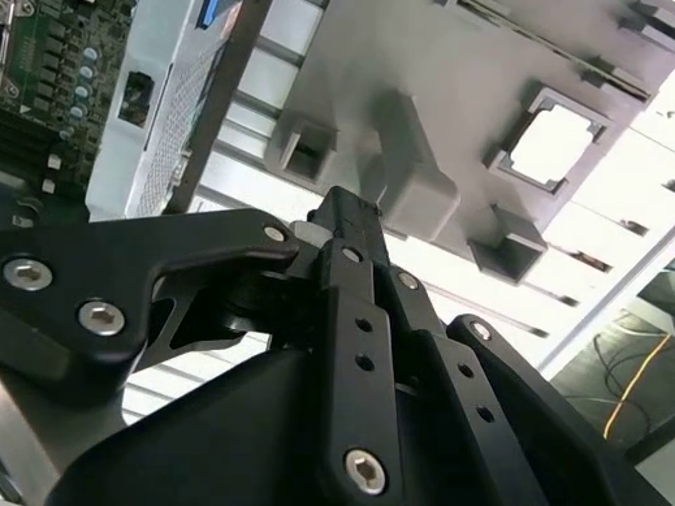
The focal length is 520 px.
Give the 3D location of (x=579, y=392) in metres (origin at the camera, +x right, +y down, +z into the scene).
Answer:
(0.785, 0.452, 1.712)

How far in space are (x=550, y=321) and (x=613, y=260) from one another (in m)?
0.073

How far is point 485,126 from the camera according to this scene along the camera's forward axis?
1.167ft

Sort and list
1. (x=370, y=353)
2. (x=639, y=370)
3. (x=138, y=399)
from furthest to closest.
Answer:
(x=639, y=370), (x=138, y=399), (x=370, y=353)

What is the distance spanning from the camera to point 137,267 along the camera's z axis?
0.271 ft

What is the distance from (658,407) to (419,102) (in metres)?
1.824

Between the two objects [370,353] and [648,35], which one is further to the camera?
[648,35]

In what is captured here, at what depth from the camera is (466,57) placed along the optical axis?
331 millimetres

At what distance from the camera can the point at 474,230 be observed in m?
0.401

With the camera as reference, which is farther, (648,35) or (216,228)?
(648,35)

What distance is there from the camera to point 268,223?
116 mm

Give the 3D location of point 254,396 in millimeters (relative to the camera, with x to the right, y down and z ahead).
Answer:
(-12, 21, 76)

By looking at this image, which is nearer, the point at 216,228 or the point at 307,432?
the point at 307,432

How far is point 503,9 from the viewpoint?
29.4cm

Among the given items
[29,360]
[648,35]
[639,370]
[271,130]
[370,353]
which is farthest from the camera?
[639,370]

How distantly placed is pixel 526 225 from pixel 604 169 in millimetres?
70

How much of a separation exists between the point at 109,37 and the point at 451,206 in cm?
23.5

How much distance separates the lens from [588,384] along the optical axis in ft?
5.549

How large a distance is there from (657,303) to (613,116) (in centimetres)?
135.9

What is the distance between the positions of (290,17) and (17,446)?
31.0cm

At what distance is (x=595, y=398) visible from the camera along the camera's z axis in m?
1.727

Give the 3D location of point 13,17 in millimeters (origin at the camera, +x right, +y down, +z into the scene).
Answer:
(-198, -144, 299)

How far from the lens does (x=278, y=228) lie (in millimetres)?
117
